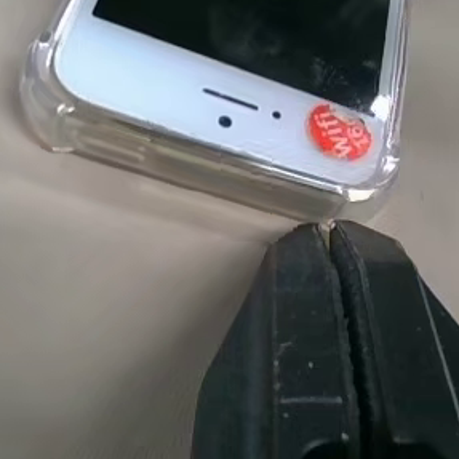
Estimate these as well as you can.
Is the round red sticker broader than 3 cm? Write 1 for yes and 0 for no.
Answer: 0
I need the phone at the case at <67, 123>. Do I move it left or right in the picture?
Answer: left
The case at <67, 123> stays put; if you carried the round red sticker there, would you move it right or left across the image?
Answer: left
In screen terms, is the phone up or down from the case at <67, 123>?
Answer: up
